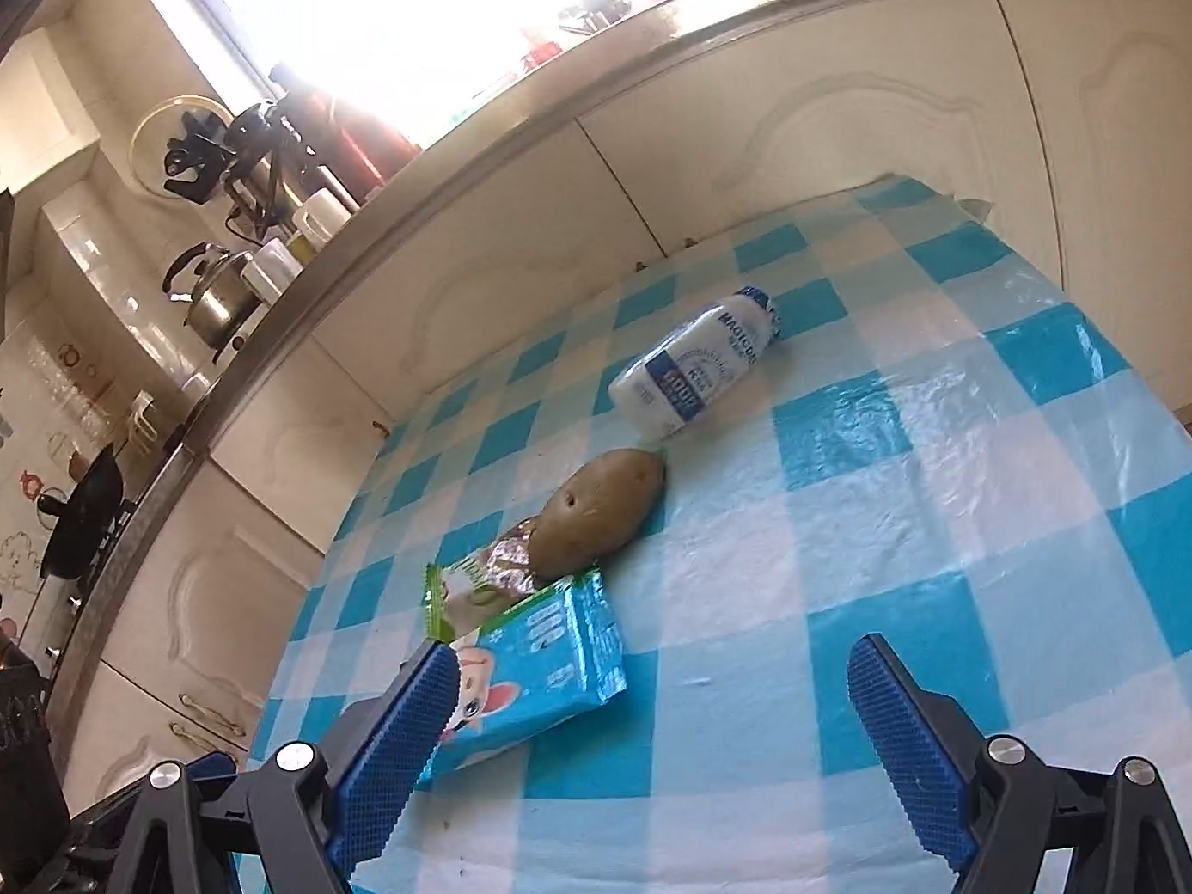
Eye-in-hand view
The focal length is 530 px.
Prompt: If the picture were mirrored top-to-bottom, would the blue packet at 542,662 then sit nearer the top edge than the potato?
Response: yes

Prompt: Suppose the image is a map with north at the bottom. Is the potato north of the blue packet at 542,662?
Response: no

